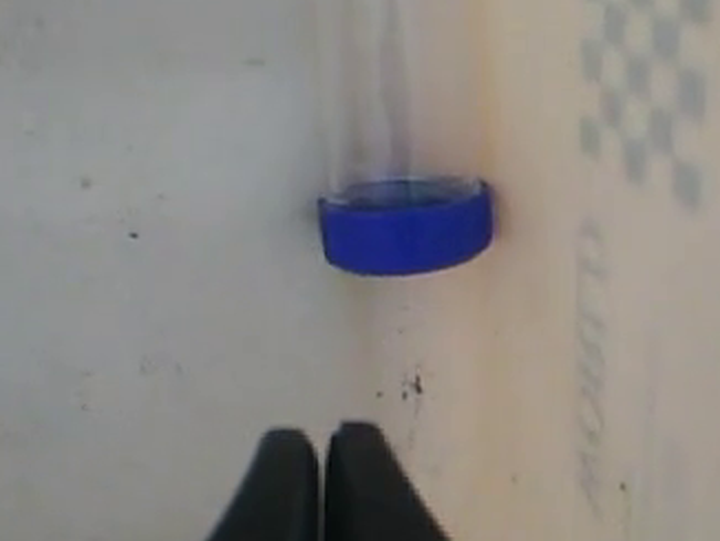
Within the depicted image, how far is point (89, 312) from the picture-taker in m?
0.23

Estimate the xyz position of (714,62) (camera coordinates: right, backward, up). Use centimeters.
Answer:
(4.6, -14.4, 2.7)

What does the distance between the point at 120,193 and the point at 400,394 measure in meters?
0.08

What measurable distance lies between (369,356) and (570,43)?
9.7 cm

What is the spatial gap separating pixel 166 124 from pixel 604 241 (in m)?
0.09

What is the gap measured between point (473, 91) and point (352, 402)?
0.08 meters

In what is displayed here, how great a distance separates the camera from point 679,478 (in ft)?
0.56

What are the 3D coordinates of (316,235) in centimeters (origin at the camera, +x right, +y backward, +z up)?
(-0.9, -23.6, 0.8)

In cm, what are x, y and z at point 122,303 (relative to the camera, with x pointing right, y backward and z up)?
(-5.1, -23.1, -0.7)

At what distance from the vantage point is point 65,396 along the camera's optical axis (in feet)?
0.77

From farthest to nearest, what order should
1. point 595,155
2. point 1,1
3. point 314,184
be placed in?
point 314,184
point 1,1
point 595,155

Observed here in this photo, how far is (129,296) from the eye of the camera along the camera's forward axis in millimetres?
231

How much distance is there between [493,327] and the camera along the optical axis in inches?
9.12

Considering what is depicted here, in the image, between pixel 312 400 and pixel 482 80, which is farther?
pixel 312 400

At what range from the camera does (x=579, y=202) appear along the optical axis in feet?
0.61

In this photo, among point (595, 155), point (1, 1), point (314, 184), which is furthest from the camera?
point (314, 184)

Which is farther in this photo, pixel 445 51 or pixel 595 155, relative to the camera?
pixel 445 51

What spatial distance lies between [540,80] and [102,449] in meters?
0.12

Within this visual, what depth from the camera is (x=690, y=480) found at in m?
0.17

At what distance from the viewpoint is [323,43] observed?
0.721ft

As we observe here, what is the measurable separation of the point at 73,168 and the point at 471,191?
0.263 ft

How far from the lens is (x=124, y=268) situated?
0.748 ft

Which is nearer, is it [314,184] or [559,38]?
[559,38]
